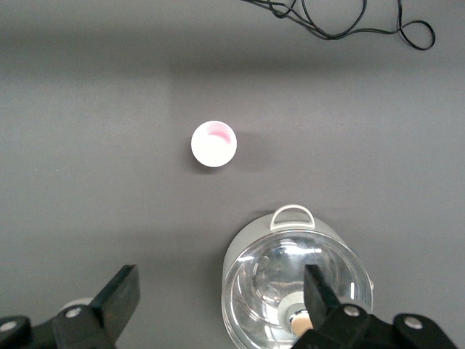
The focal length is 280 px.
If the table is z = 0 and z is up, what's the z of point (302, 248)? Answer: approx. 45 millimetres
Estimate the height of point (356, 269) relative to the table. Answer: approx. 122 millimetres
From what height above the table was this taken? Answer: approx. 557 millimetres
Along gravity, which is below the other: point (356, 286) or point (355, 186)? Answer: point (355, 186)
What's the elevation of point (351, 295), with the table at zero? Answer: approx. 92 millimetres
